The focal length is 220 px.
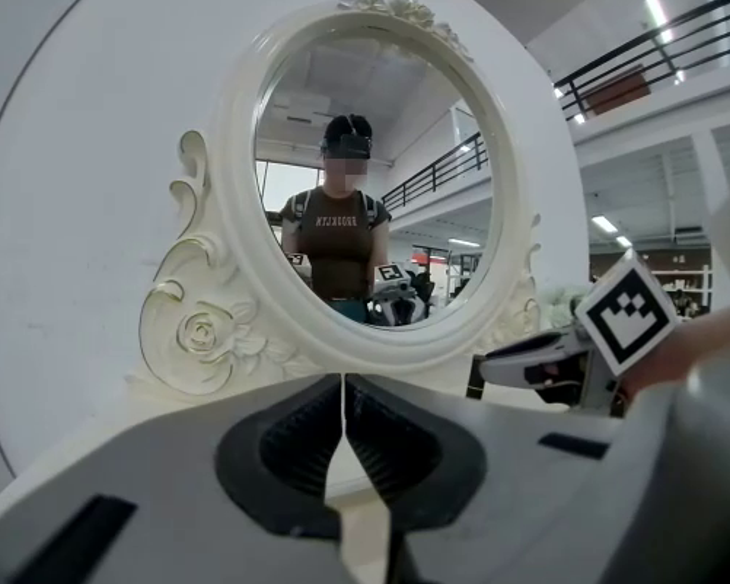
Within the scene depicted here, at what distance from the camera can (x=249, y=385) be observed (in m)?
0.227

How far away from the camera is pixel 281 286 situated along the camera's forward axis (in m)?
0.221

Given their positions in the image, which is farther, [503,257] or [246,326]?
[503,257]

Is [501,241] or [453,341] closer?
[453,341]

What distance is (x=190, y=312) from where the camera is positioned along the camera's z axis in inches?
7.42

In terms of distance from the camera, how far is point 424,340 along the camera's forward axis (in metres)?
0.298

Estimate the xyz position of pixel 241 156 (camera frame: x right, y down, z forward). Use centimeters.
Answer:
(-13.4, -14.7, 18.9)

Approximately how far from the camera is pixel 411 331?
0.311m

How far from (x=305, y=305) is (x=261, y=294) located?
48 mm

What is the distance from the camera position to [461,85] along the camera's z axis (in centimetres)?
34.5

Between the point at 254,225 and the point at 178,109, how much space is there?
0.645ft

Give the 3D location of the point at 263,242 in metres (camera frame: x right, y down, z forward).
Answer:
(-0.106, -0.051, 0.210)

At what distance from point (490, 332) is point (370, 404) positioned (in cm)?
35.0

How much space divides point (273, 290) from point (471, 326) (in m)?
0.284

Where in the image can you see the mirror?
(366, 182)

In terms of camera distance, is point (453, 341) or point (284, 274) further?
point (453, 341)

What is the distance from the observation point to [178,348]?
0.185 metres

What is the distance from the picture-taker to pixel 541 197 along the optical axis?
43.1 cm
